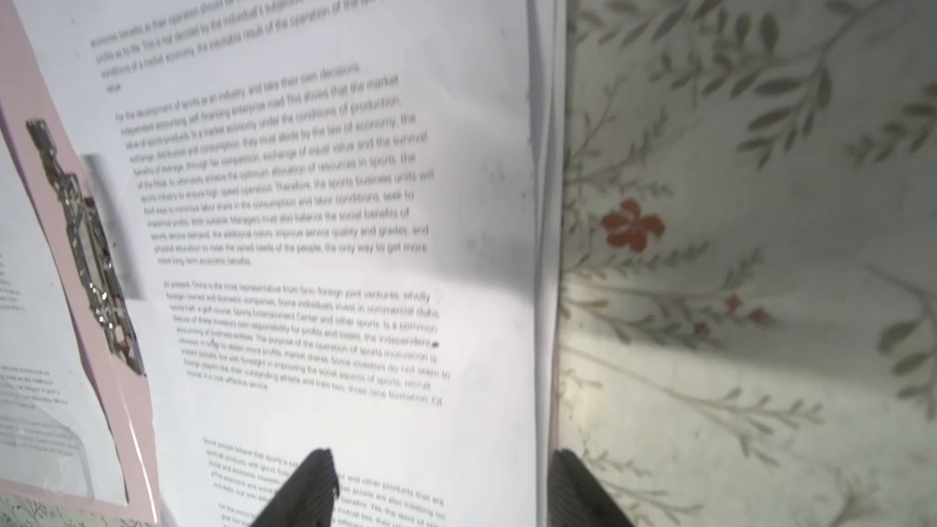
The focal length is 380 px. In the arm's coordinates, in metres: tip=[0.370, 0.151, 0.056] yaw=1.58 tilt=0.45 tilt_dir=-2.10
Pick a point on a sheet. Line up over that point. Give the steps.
Sheet: pixel (11, 416)
Where the gripper would land: (484, 381)
Offset right in the image ≈ -0.376 m
Offset up in the image ≈ -0.117 m
Image right, in the arm's axes = (cos(yaw), sin(yaw)) = (cos(1.58), sin(1.58)) = (-0.009, 1.000)
Image up, in the arm's axes = (-sin(yaw), cos(yaw)) = (-1.000, -0.009)
Move = offset right × image right + offset up × image up = -0.376 × (-0.009, 1.000) + (-0.117) × (-1.000, -0.009) = (0.120, -0.375) m
Target = tip + move = (0.370, 0.151) + (0.120, -0.375) = (0.490, -0.224) m
Distance to move = √(0.120² + (-0.375)²) = 0.394 m
Lined up to begin with (within 0.02 m)? 0.394 ≥ 0.02, so no
